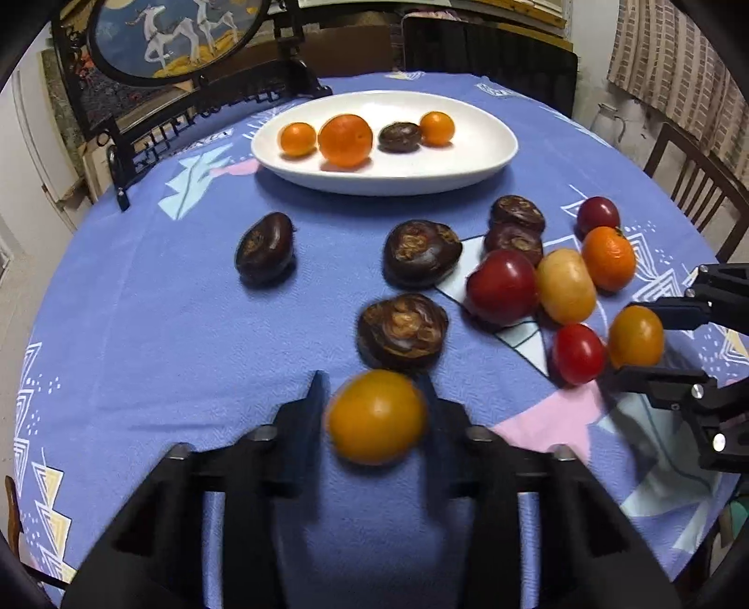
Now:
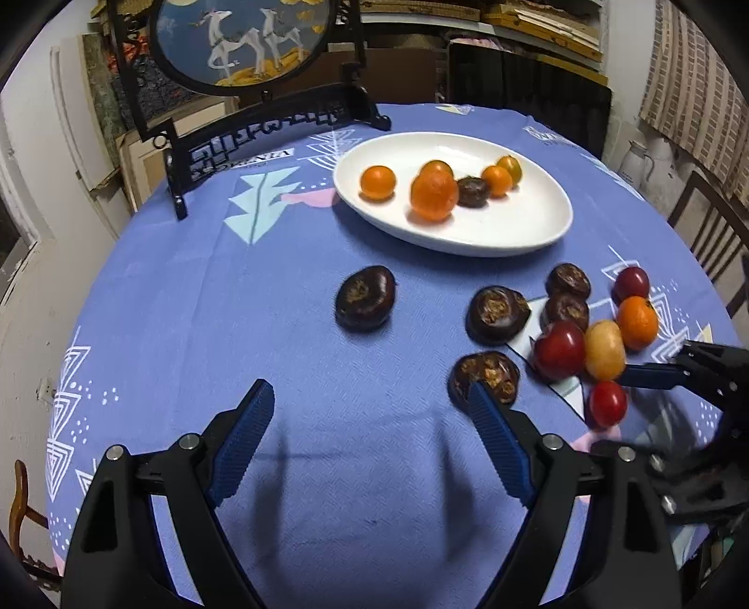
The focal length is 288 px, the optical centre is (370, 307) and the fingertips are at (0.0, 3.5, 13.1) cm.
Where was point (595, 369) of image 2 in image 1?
[555, 309]
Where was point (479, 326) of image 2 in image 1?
[394, 266]
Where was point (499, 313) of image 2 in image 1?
[417, 248]
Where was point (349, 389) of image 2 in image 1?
[243, 348]
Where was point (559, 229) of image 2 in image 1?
[501, 159]
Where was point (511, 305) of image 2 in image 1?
[433, 238]
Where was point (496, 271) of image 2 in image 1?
[425, 210]
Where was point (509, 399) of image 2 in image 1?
[429, 349]
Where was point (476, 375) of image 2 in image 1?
[382, 322]
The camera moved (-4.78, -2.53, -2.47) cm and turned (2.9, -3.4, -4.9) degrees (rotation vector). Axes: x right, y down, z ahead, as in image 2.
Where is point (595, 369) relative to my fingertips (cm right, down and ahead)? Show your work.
Same point in image 1: (555, 309)
Lens distortion: too large to triangulate
Estimated depth: about 14.5 cm
Right of the camera: about 15.0 cm
Down from the camera: about 4.1 cm
From the fingertips = (right, down, depth) - fingertips = (15.0, 4.1, 14.5) - (0.0, 3.5, 13.1) = (15.0, 0.6, 1.4) cm
If I closed now, would that point be between the fingertips? no
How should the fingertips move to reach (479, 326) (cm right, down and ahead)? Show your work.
Same point in image 1: (394, 266)
Lens distortion: too large to triangulate
Estimated depth: about 17.7 cm
Right of the camera: about 7.0 cm
Down from the camera: about 1.2 cm
From the fingertips = (right, down, depth) - fingertips = (7.0, 1.2, 17.7) - (0.0, 3.5, 13.1) = (7.0, -2.3, 4.6) cm
If I closed now, would that point be between the fingertips? no
